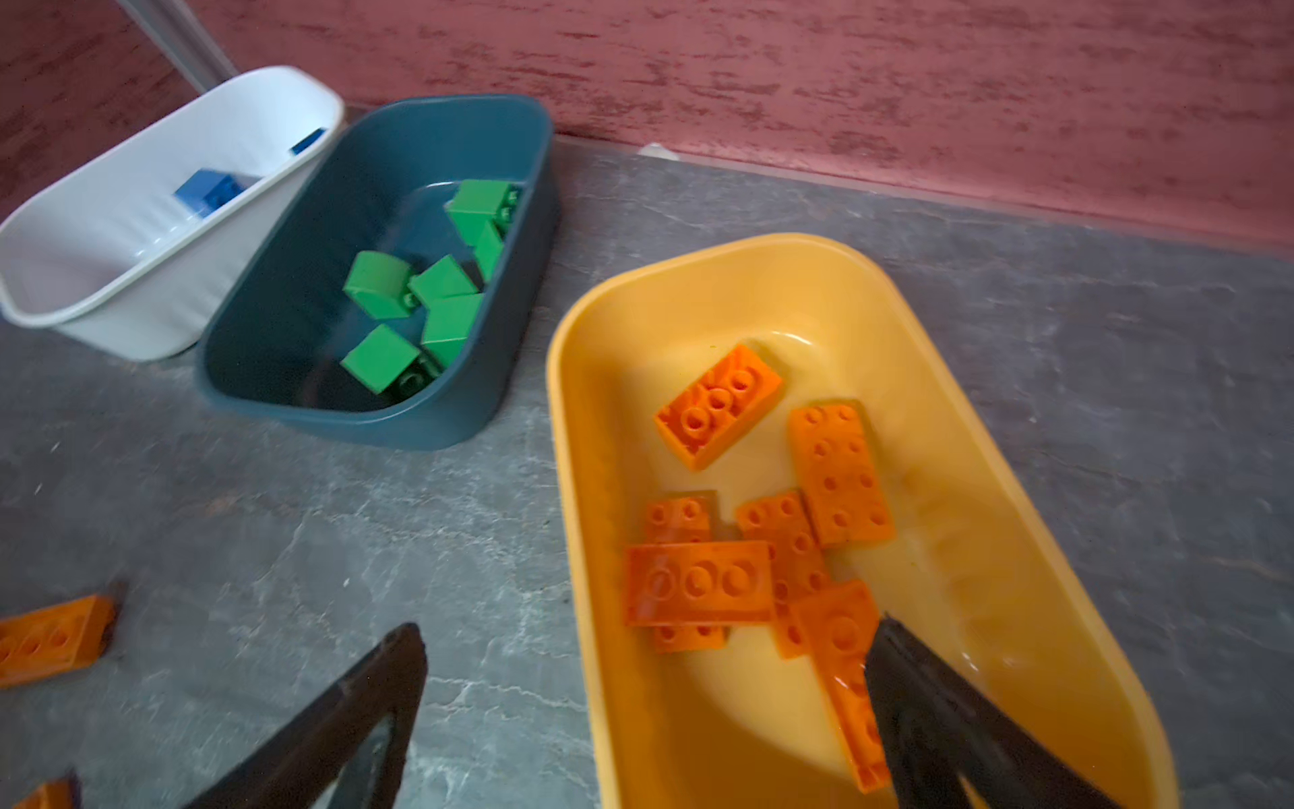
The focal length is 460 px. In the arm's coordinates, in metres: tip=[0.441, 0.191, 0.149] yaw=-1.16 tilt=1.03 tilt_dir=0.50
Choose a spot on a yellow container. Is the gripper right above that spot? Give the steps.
Yellow container: at (712, 726)
Where the gripper would land: (678, 673)
Error right in the picture ≈ 0.014 m
Error up in the picture ≈ -0.019 m
Picture right, in the arm's axes = (cos(yaw), sin(yaw)) = (cos(-1.16), sin(-1.16)) = (0.399, -0.917)
Picture up, in the arm's axes = (-sin(yaw), cos(yaw)) = (0.917, 0.399)
Move = error right × picture right + error up × picture up = 0.014 × (0.399, -0.917) + (-0.019) × (0.917, 0.399) = (-0.012, -0.020) m
Goal = tip + move = (0.441, 0.191) + (-0.012, -0.020) = (0.429, 0.171) m
Length of the move = √((-0.012)² + (-0.020)²) = 0.023 m
Lined up (within 0.02 m)? 0.023 ≥ 0.02, so no
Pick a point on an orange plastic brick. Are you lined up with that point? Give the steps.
Orange plastic brick: at (721, 406)
Where the gripper would land: (678, 673)
Error right in the picture ≈ 0.031 m
Error up in the picture ≈ 0.115 m
Picture right, in the arm's axes = (cos(yaw), sin(yaw)) = (cos(-1.16), sin(-1.16)) = (0.399, -0.917)
Picture up, in the arm's axes = (-sin(yaw), cos(yaw)) = (0.917, 0.399)
Move = error right × picture right + error up × picture up = 0.031 × (0.399, -0.917) + 0.115 × (0.917, 0.399) = (0.118, 0.017) m
Goal = tip + move = (0.441, 0.191) + (0.118, 0.017) = (0.559, 0.208) m
Length of the move = √(0.118² + 0.017²) = 0.119 m
Lined up (within 0.02 m)? 0.119 ≥ 0.02, so no
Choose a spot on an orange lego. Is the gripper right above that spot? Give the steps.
Orange lego: at (838, 616)
Where the gripper would land: (678, 673)
Error right in the picture ≈ 0.067 m
Error up in the picture ≈ 0.017 m
Picture right, in the arm's axes = (cos(yaw), sin(yaw)) = (cos(-1.16), sin(-1.16)) = (0.399, -0.917)
Picture up, in the arm's axes = (-sin(yaw), cos(yaw)) = (0.917, 0.399)
Move = error right × picture right + error up × picture up = 0.067 × (0.399, -0.917) + 0.017 × (0.917, 0.399) = (0.042, -0.055) m
Goal = tip + move = (0.441, 0.191) + (0.042, -0.055) = (0.483, 0.136) m
Length of the move = √(0.042² + (-0.055)²) = 0.069 m
Lined up (within 0.02 m)? 0.069 ≥ 0.02, so no
